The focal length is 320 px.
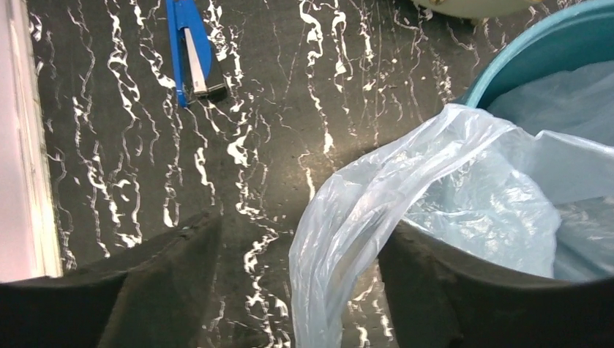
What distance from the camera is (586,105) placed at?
0.237 metres

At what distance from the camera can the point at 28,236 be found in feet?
1.366

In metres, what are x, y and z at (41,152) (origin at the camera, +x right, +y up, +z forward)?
(-0.365, 0.030, 0.424)

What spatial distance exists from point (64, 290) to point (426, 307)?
0.087m

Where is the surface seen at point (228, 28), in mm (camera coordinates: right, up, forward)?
(-112, 207, 451)

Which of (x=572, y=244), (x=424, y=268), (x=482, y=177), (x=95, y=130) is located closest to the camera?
(x=424, y=268)

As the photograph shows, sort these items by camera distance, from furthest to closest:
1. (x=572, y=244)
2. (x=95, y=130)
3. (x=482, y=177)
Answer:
1. (x=95, y=130)
2. (x=572, y=244)
3. (x=482, y=177)

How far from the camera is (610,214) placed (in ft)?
0.770

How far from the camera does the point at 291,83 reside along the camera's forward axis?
0.449 meters

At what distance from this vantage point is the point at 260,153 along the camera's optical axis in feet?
1.437

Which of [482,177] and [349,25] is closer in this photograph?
[482,177]

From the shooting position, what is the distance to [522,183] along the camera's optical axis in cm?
15.4

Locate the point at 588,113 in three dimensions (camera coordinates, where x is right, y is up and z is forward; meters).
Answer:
(0.208, 0.045, 0.235)

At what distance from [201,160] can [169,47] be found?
16.7 centimetres

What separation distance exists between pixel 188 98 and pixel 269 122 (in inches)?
4.56

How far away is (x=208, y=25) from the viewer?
0.449 meters

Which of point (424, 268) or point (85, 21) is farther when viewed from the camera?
point (85, 21)

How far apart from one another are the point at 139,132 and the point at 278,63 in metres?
0.216

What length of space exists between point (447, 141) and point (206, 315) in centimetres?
39.7

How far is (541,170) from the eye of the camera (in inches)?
6.22

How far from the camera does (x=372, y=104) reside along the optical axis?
0.454 metres

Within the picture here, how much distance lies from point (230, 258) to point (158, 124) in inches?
8.28

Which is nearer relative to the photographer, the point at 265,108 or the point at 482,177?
the point at 482,177
